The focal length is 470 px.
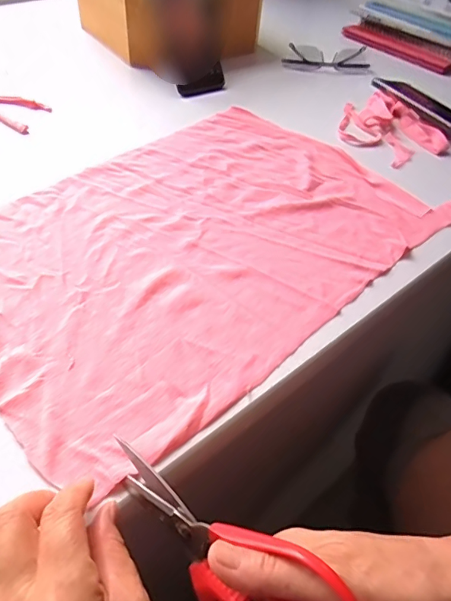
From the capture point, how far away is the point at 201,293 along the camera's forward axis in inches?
15.32

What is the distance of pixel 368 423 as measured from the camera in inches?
26.11

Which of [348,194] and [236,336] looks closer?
[236,336]

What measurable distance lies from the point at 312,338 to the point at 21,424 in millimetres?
215

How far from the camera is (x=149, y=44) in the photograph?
0.622 meters

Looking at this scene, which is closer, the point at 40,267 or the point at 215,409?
the point at 215,409

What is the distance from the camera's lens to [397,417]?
647 millimetres

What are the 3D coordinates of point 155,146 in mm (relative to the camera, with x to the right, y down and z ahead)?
(-80, -178, 543)

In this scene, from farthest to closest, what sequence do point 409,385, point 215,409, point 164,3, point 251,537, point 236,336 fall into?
point 409,385
point 164,3
point 236,336
point 215,409
point 251,537

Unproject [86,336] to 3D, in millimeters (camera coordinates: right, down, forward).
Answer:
(-104, 27, 351)

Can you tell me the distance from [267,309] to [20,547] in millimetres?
238

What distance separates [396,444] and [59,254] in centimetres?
49.9

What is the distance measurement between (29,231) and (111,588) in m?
0.311

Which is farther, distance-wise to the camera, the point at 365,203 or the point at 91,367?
the point at 365,203

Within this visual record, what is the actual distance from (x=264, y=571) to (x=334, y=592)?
3.1 centimetres

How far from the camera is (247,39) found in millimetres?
755

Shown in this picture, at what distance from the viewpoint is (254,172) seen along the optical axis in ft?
1.695

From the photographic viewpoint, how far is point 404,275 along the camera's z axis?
1.424ft

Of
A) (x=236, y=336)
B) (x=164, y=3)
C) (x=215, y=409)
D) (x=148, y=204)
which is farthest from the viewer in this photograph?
(x=164, y=3)

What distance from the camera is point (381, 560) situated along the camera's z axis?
214 mm

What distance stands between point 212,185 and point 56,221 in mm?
161

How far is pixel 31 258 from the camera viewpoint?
0.403 m

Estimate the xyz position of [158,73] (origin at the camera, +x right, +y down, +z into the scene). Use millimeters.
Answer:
(-90, -305, 634)
